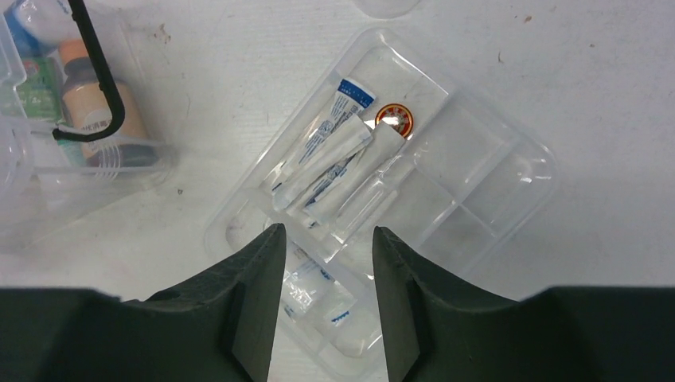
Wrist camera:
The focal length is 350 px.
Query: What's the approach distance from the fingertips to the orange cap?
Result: 0.159 m
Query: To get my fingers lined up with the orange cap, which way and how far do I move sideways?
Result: Left: 0.190 m
